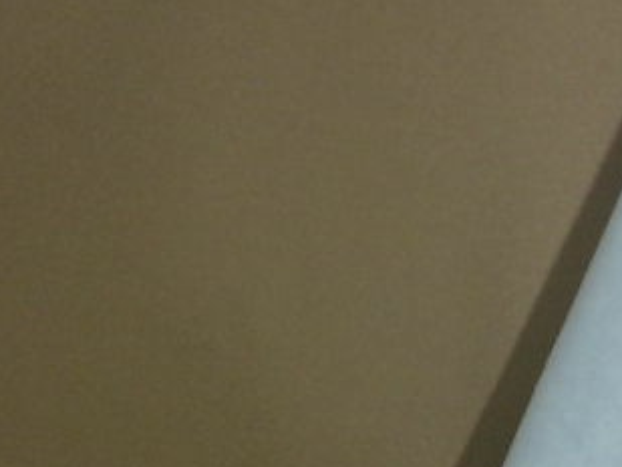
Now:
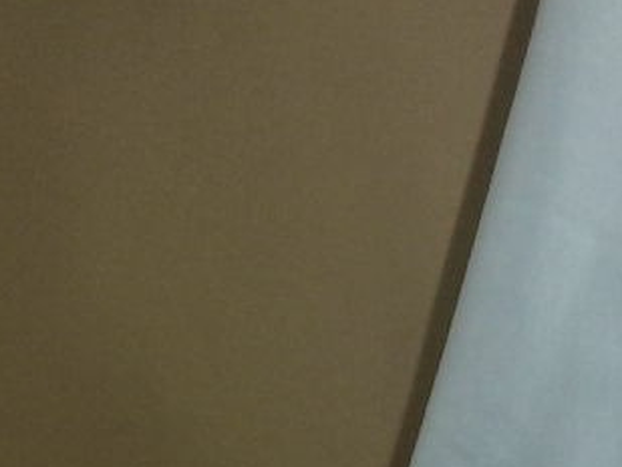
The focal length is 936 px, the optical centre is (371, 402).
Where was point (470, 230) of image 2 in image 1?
[602, 207]
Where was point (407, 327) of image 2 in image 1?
[523, 294]
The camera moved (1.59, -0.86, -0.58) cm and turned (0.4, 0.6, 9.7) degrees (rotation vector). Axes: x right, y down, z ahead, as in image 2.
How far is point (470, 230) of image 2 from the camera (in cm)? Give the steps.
In image 1: (602, 207)
Lens distortion: small
Corrected for the turn = (602, 207) rotated by (-0.4, -0.6, -9.7) degrees = (556, 179)
Disparity in x = 556 - 470 = 86 px
Pixels from centre = 556 - 371 = 185 px
Depth = (focal length · move right - pixels from centre · move ahead) / disparity = (936 · 1.59 - 185 · (-0.58)) / 86 = (1488.24 - (-107.3)) / 86 = 1595.54 / 86 = 18.6 cm
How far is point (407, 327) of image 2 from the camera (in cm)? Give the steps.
In image 1: (523, 294)
Lens distortion: small
Corrected for the turn = (523, 294) rotated by (-0.4, -0.6, -9.7) degrees = (493, 278)
Disparity in x = 493 - 407 = 86 px
Pixels from centre = 493 - 371 = 122 px
Depth = (focal length · move right - pixels from centre · move ahead) / disparity = (936 · 1.59 - 122 · (-0.58)) / 86 = (1488.24 - (-70.76)) / 86 = 1559 / 86 = 18.1 cm
